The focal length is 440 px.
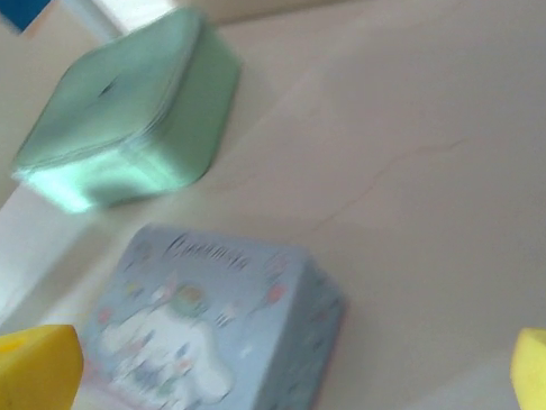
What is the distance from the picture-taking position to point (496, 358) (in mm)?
261

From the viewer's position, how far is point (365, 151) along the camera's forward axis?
399 mm

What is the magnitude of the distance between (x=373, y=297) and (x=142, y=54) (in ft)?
1.370

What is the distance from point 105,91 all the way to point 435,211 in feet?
1.387

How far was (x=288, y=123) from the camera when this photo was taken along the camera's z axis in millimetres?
478

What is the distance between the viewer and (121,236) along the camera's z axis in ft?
1.703

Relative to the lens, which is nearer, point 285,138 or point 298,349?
point 298,349

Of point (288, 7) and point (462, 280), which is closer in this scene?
point (462, 280)

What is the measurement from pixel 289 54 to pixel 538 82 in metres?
0.297

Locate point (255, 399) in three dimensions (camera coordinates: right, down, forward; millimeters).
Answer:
(-9, 106, 245)

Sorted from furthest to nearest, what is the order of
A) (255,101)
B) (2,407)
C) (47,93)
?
1. (47,93)
2. (255,101)
3. (2,407)

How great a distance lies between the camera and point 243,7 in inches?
27.09

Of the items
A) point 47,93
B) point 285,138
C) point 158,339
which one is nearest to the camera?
point 158,339

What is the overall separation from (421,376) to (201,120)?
345mm

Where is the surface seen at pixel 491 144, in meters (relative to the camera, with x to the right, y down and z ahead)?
(0.172, -0.048, 0.338)

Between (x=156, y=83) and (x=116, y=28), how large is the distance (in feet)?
1.581

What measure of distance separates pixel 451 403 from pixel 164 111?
1.173ft

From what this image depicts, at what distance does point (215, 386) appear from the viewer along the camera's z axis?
26.2cm

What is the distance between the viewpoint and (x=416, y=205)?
0.343 meters

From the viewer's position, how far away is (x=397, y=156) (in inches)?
14.88

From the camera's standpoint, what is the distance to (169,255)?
343 millimetres

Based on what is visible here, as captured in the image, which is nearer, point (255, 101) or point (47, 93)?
point (255, 101)

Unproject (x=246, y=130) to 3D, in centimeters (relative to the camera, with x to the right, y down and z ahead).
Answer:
(-3.0, -8.5, 50.7)
